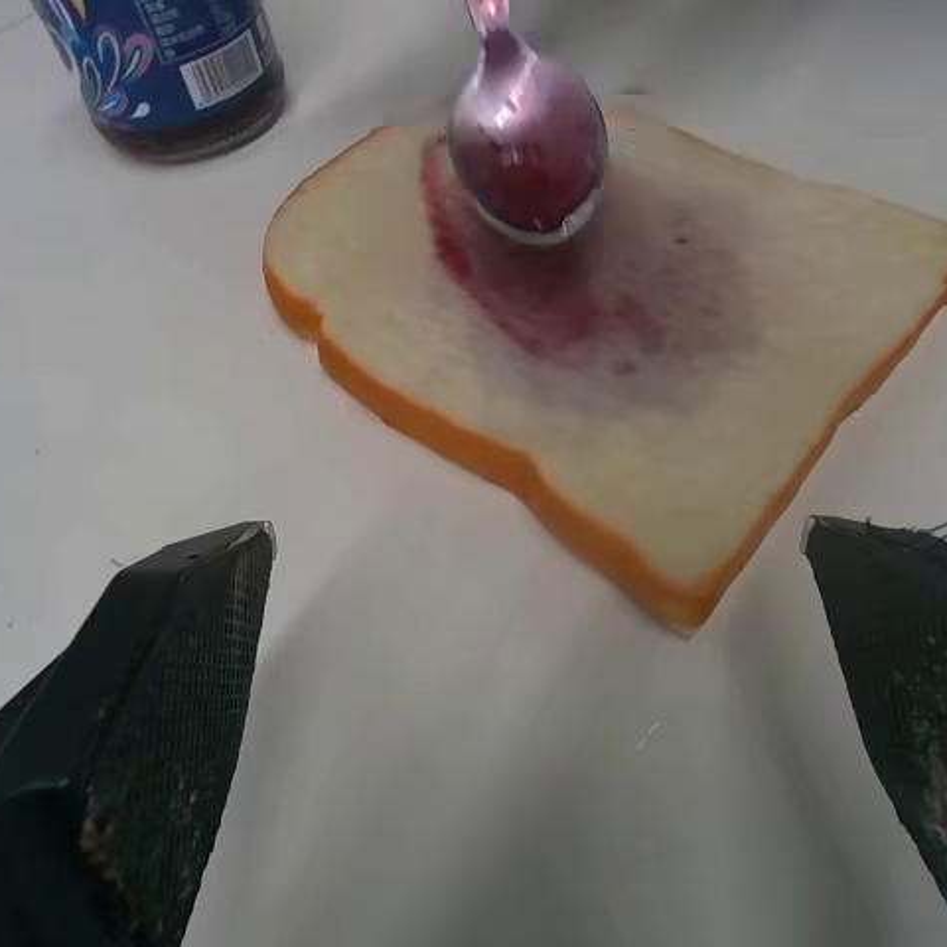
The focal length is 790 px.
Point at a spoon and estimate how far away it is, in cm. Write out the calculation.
Location: (527, 143)
Opposite edges: (452, 111), (606, 136)
Apparent span = √((606 - 452)² + (136 - 111)²) = 156 px
Actual span ≈ 2.7 cm
Distance = focal length × actual span / apparent span = 790 × 2.7 / 156 = 13.7 cm
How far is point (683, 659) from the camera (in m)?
0.12
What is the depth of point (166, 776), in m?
0.07
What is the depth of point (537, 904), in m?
0.10
